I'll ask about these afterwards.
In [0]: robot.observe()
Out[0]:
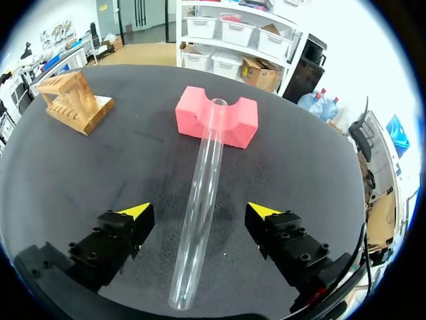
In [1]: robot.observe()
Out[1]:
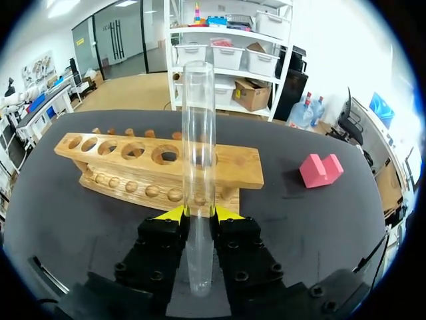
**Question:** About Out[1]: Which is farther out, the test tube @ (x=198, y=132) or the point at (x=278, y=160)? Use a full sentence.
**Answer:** Measured from the camera, the farther of the test tube @ (x=198, y=132) and the point at (x=278, y=160) is the point at (x=278, y=160).

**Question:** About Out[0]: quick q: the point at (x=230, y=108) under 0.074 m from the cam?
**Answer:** No

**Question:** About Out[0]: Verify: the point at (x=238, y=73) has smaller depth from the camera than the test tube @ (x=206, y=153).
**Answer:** No

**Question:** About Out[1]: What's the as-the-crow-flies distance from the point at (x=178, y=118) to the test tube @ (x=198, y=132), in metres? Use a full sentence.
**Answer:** The straight-line distance between the point at (x=178, y=118) and the test tube @ (x=198, y=132) is 0.203 m.

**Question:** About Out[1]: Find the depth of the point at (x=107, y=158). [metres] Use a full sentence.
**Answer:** Measured from the camera, the point at (x=107, y=158) is 0.101 m away.

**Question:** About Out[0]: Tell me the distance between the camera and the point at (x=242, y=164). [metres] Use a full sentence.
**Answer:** From where the picture was taken, the point at (x=242, y=164) is about 0.150 m away.

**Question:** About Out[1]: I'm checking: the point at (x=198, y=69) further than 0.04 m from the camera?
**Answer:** Yes

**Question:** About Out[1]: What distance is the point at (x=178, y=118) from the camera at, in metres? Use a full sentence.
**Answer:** From where the picture was taken, the point at (x=178, y=118) is about 0.278 m away.

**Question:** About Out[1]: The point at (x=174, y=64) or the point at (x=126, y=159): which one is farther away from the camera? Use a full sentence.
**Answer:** Of the point at (x=174, y=64) and the point at (x=126, y=159), the one farther from the camera is the point at (x=174, y=64).

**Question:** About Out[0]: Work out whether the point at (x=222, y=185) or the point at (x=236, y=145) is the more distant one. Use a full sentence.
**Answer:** Of the pair the point at (x=222, y=185) and the point at (x=236, y=145), the one farther out is the point at (x=236, y=145).

